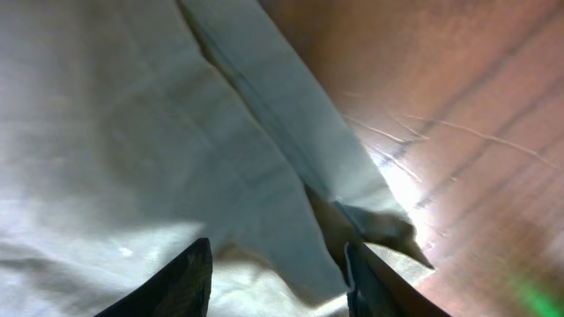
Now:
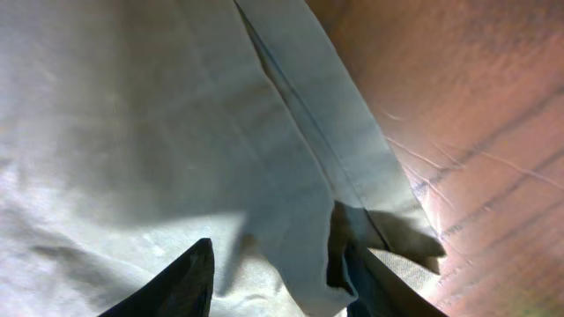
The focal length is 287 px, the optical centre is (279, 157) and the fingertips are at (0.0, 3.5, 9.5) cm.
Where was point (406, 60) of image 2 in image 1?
[354, 32]
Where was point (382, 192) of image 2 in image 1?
[345, 172]
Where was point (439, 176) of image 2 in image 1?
[402, 150]
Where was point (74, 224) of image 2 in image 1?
[38, 234]
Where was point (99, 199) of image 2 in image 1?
[59, 206]
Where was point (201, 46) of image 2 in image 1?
[139, 39]
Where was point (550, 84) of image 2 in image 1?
[502, 46]
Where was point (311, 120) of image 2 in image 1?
[263, 104]
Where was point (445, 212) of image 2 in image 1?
[412, 187]
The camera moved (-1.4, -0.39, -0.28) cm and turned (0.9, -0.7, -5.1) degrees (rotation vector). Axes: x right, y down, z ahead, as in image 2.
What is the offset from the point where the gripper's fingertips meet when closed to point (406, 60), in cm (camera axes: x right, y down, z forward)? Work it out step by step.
Match in image 1: (354, 32)
Lens distortion: small
Corrected for the turn = (354, 32) rotated by (-0.9, 0.7, 5.1) degrees = (368, 44)
Shift in x = 368 - 406 = -38 px
Pixels from centre = 368 - 279 = 89 px
Depth = (focal length × move right - pixels from centre × move ahead) / shift = (287 × (-1.4) - 89 × (-0.28)) / (-38) = (-401.8 - (-24.92)) / (-38) = -376.88 / (-38) = 9.9 cm
Right of the camera = (x - centre x) × depth / focal length = (406 - 279) × 9.9 / 287 = 4.4 cm
Down from the camera = (y - centre y) × depth / focal length = (60 - 157) × 9.9 / 287 = -3.3 cm
From the fingertips = (right, down, depth) - fingertips = (4.4, -3.3, 9.9) - (0.0, 3.5, 9.5) = (4.4, -6.8, 0.4) cm
Between the fingers? no
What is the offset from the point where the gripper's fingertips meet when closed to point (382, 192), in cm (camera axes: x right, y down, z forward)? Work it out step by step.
Match in image 1: (345, 172)
Lens distortion: small
Corrected for the turn = (345, 172) rotated by (-0.9, 0.7, 5.1) degrees = (347, 183)
Shift in x = 347 - 382 = -35 px
Pixels from centre = 347 - 279 = 68 px
Depth = (focal length × move right - pixels from centre × move ahead) / shift = (287 × (-1.4) - 68 × (-0.28)) / (-35) = (-401.8 - (-19.04)) / (-35) = -382.76 / (-35) = 10.9 cm
Right of the camera = (x - centre x) × depth / focal length = (382 - 279) × 10.9 / 287 = 3.9 cm
Down from the camera = (y - centre y) × depth / focal length = (192 - 157) × 10.9 / 287 = 1.3 cm
From the fingertips = (right, down, depth) - fingertips = (3.9, 1.3, 10.9) - (0.0, 3.5, 9.5) = (3.9, -2.2, 1.4) cm
Between the fingers? no
